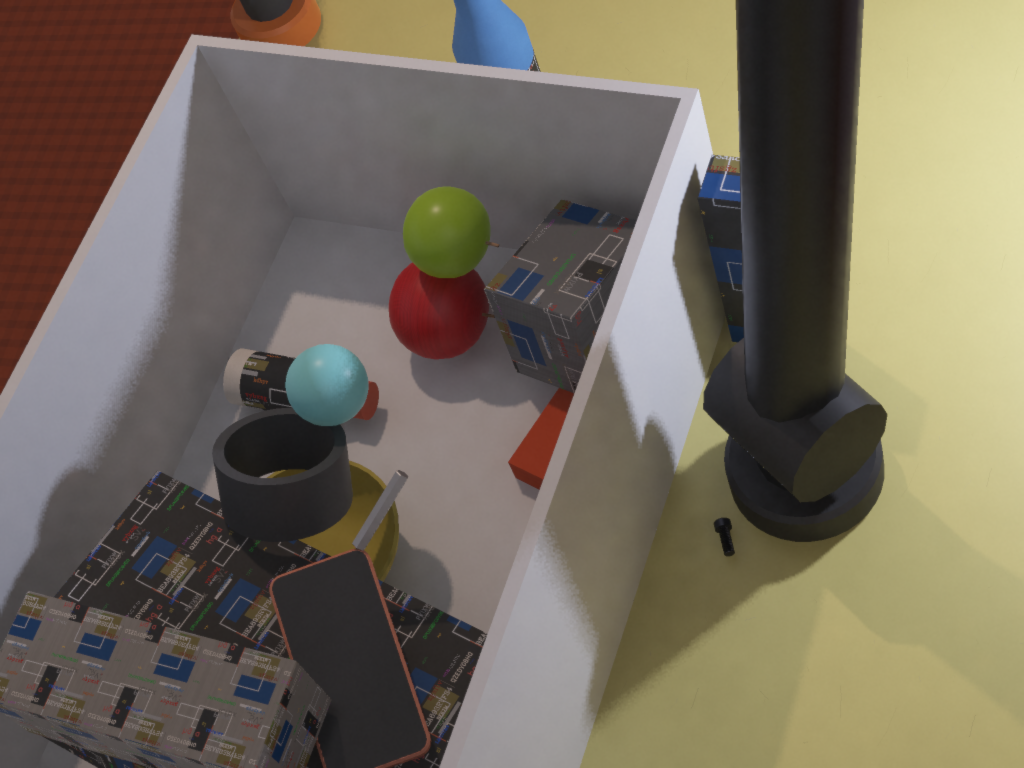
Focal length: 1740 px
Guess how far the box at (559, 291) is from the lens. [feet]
About 4.1 feet.
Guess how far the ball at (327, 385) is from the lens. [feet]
About 3.9 feet.
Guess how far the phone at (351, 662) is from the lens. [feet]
About 3.7 feet.
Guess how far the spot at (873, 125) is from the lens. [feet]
About 4.6 feet.
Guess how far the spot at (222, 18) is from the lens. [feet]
About 9.2 feet.
